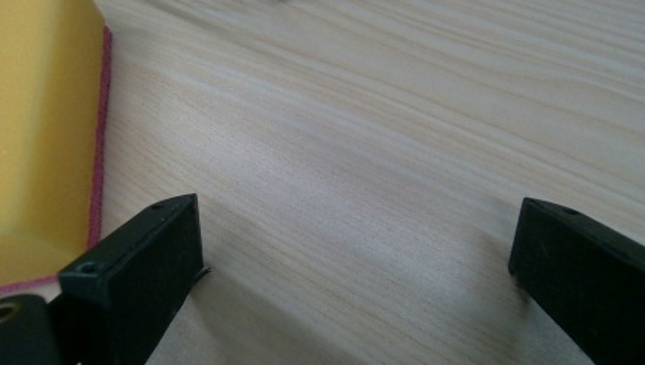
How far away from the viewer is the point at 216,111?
12.4cm

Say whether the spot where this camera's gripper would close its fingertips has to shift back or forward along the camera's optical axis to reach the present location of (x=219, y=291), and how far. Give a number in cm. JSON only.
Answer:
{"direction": "back", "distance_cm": 1.8}

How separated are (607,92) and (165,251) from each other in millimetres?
165

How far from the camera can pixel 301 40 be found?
0.142 m

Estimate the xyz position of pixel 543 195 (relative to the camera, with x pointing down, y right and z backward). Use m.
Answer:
(0.004, 0.073, -0.109)

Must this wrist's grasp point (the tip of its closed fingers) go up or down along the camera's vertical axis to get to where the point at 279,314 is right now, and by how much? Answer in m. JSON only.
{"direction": "down", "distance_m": 0.030}

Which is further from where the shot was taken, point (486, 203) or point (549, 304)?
point (486, 203)

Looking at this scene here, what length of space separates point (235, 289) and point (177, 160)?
50 mm

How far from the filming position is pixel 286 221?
104 mm

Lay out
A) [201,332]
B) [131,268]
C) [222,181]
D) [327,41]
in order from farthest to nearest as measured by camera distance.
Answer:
[327,41] → [222,181] → [201,332] → [131,268]

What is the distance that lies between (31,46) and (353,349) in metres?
0.127

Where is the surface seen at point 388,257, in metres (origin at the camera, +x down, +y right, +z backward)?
(0.023, 0.020, -0.099)

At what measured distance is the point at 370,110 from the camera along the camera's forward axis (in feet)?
0.408

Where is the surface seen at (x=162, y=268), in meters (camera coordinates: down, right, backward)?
(0.017, -0.032, -0.067)

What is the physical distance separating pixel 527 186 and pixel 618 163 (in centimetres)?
3.6

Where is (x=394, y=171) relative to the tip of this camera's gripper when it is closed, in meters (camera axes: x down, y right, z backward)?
(-0.010, 0.016, 0.000)

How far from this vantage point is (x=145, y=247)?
61mm

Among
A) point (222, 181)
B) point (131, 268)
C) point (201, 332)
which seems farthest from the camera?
point (222, 181)

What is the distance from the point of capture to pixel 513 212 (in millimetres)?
106

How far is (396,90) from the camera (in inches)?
5.08

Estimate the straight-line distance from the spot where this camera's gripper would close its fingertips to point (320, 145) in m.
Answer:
0.022

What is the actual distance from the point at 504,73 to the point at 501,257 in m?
0.078

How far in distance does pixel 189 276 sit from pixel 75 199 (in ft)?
0.139

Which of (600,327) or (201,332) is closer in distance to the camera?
(600,327)

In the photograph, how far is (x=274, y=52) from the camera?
0.454 ft

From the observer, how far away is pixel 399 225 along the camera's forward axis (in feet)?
0.340

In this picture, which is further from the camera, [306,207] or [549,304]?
[306,207]
